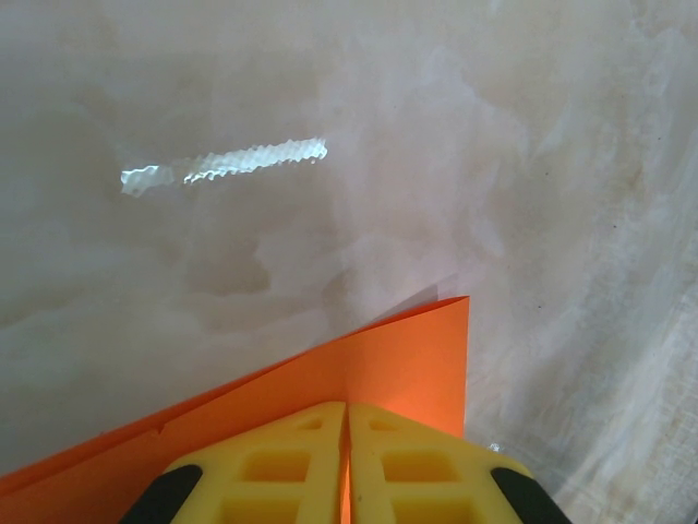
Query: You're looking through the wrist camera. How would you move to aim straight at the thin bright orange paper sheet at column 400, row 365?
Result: Right 1.3 centimeters; up 0.8 centimeters.
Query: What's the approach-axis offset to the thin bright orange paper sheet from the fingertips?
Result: 1.0 centimeters.
